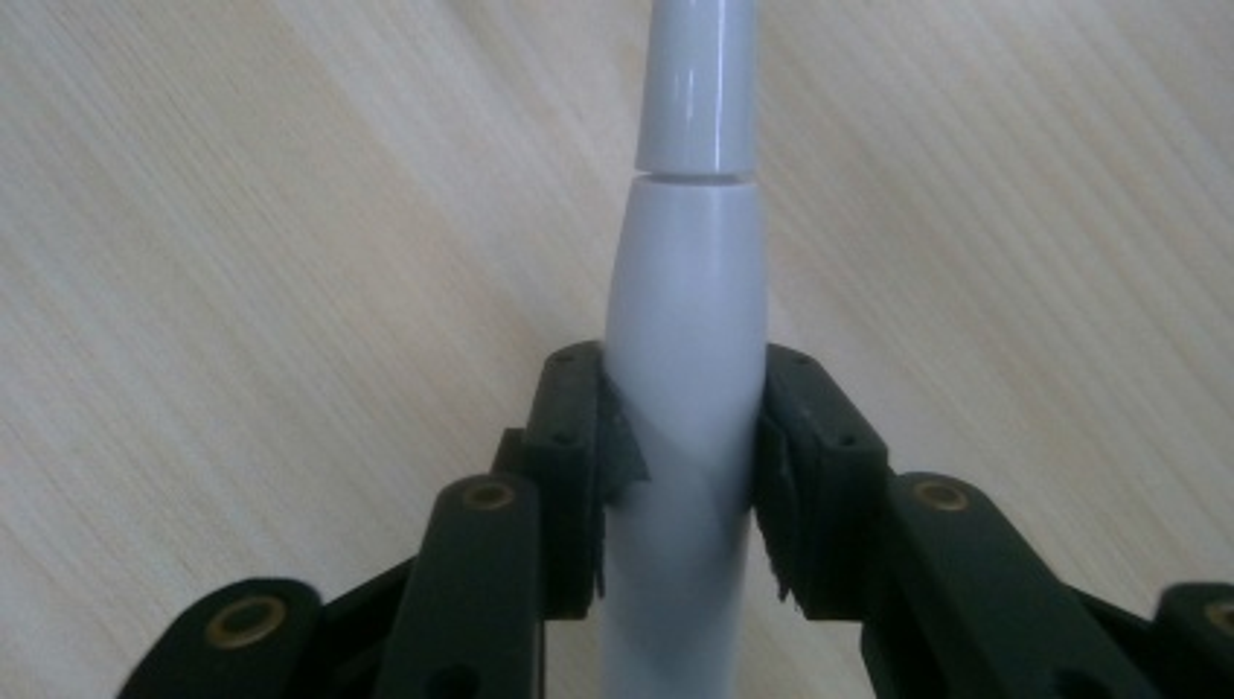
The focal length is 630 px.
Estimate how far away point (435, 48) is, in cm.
16.0
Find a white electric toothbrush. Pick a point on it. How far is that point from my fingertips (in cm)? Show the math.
Where the fingertips would meet: at (665, 397), depth: about 11.2 cm
White electric toothbrush: at (688, 298), depth: about 8.2 cm
Forward = object depth - fingertip depth = 8.2 - 11.2 = -3.0 cm
Right of the fingertips: about 0.1 cm
Down from the fingertips: about -1.5 cm
Straight-line distance = sqrt(forward^2 + right^2 + down^2) = sqrt((-3.0)^2 + 0.1^2 + (-1.5)^2) = 3.4 cm
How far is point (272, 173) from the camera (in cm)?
15.3
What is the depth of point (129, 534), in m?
0.145
